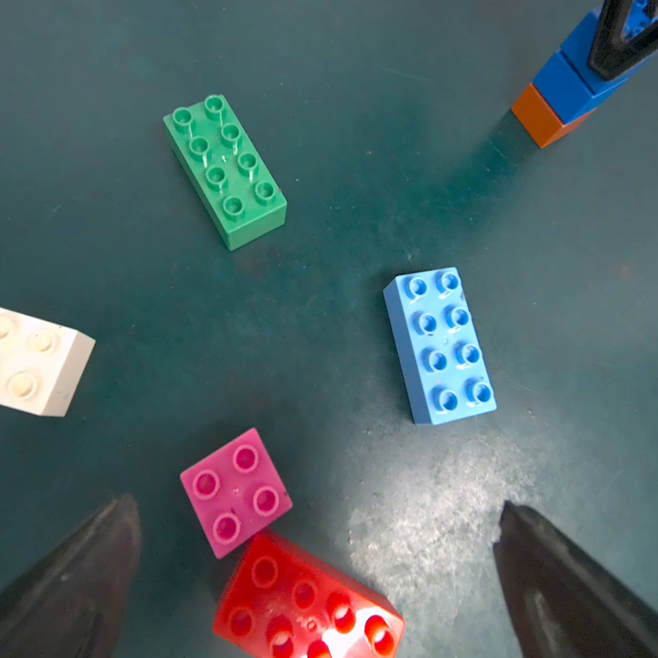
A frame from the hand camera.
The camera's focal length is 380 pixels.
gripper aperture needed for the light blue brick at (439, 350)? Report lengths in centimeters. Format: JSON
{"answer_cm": 3}

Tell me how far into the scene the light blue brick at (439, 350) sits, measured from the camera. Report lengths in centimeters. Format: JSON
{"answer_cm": 16}

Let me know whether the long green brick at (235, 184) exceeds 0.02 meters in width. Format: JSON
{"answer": true}

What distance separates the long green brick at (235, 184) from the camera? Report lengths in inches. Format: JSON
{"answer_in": 7}

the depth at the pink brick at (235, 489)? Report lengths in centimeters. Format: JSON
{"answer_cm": 14}

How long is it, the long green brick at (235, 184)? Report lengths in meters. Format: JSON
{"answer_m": 0.07}

